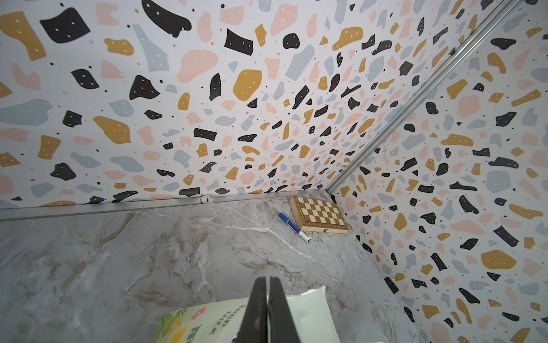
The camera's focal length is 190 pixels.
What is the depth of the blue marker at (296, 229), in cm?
60.7
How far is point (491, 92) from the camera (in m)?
0.57
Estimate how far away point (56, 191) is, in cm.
37.4
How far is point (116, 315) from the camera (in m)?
0.33
